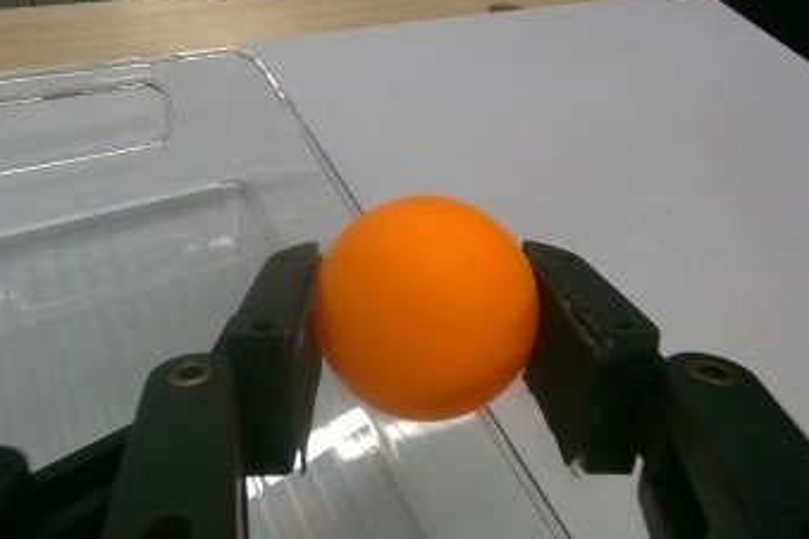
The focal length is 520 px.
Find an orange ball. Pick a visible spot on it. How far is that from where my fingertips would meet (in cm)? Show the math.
Where the fingertips would meet: at (414, 287), depth ≈ 11.4 cm
Orange ball: at (428, 294), depth ≈ 7.0 cm
Ahead = object depth - fingertip depth = 7.0 - 11.4 = -4.4 cm
Right of the fingertips ≈ -0.2 cm
Down from the fingertips ≈ -0.2 cm
Distance = sqrt(ahead^2 + right^2 + down^2) = sqrt((-4.4)^2 + (-0.2)^2 + (-0.2)^2) = 4.4 cm
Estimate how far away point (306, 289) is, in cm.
8.5
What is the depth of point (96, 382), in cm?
19.7
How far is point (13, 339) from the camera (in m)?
0.200
